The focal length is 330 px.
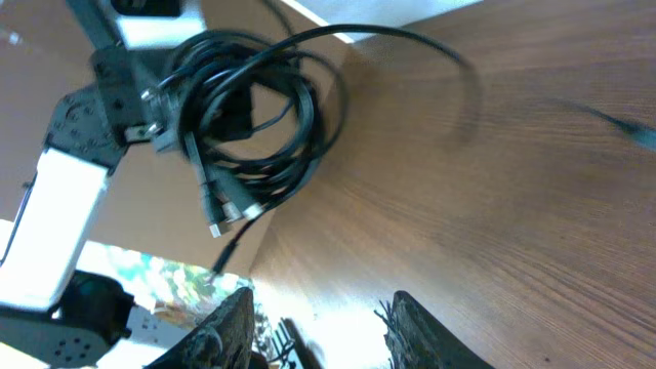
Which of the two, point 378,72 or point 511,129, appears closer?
point 511,129

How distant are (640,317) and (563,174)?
0.504 ft

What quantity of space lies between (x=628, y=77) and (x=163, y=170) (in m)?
0.941

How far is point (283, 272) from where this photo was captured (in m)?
0.870

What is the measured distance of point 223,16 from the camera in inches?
35.72

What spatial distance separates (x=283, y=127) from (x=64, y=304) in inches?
29.56

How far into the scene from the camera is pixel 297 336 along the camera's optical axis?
2.307 ft

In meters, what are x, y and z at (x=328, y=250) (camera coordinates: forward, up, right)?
(0.725, -0.146, 0.007)

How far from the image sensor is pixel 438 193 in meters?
0.517

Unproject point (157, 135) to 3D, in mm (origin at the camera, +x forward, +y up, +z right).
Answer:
(219, 32, -111)

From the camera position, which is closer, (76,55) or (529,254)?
(529,254)

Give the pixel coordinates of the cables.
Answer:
[256, 113]

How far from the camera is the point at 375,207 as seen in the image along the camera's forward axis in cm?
63.8

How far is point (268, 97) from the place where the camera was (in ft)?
3.259

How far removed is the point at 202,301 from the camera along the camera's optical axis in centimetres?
267.7

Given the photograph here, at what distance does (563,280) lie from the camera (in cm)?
33.3

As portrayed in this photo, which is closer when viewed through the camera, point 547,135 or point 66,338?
point 66,338

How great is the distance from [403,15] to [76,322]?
2.694 ft
